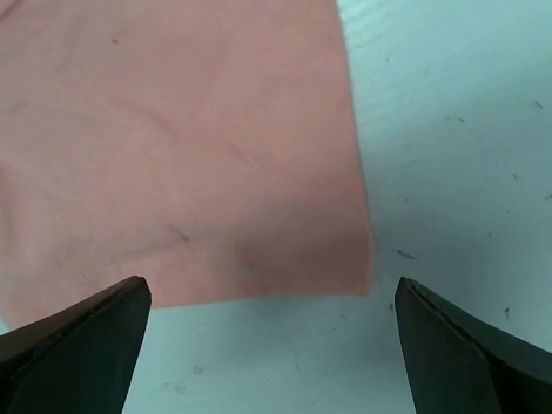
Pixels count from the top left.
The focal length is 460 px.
From the lens, the spot at 89,163 is about 201 mm away.
The estimated depth of the spot at 424,211 from the camera is 190 mm.
The distance between the lens and the spot at 547,310 is 195 mm.
The spot at 512,202 has a depth from the camera of 185 mm.
The spot at 89,163 and the spot at 397,124 are 130 mm apart.
From the viewpoint of this photo, the spot at 473,106 is 177 mm away.
Looking through the camera, the spot at 397,124 is about 183 mm away.
